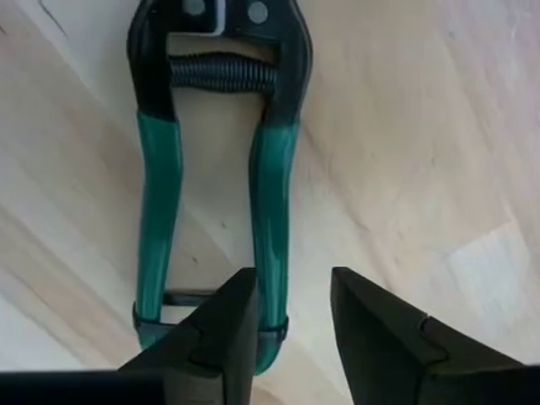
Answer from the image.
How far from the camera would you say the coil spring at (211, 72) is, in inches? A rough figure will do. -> 4 inches
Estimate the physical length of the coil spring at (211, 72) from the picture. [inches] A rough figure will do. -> 1 inch
